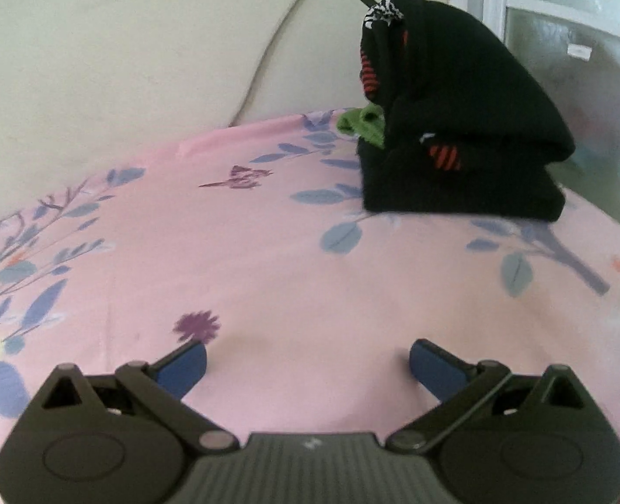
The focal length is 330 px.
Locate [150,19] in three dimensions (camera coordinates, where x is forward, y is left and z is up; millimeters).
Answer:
(263, 178, 262)

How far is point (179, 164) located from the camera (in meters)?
0.369

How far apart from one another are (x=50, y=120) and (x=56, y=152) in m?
0.043

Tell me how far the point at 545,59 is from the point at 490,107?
199 mm

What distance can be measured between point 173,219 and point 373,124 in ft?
0.715

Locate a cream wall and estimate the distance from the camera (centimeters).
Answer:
(108, 63), 27.2 centimeters

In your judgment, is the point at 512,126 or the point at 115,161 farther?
the point at 115,161

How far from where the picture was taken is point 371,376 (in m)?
0.142

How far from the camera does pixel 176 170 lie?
356 millimetres

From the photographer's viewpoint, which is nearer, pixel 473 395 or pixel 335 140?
pixel 473 395

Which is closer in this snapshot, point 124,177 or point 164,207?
point 164,207

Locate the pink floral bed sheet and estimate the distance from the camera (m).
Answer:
(260,282), 0.197 m

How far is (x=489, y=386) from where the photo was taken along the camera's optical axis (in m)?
0.073

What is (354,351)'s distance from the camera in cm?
15.4

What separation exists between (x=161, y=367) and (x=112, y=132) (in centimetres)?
35.3

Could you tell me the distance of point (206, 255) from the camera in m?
0.223

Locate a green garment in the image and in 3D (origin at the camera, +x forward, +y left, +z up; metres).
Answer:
[362,121], at (0.322, -0.056, 0.137)

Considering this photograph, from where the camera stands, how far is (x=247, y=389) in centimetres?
13.8

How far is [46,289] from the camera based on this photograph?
0.639ft

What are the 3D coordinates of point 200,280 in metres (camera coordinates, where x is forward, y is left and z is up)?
(0.200, 0.070, -0.018)
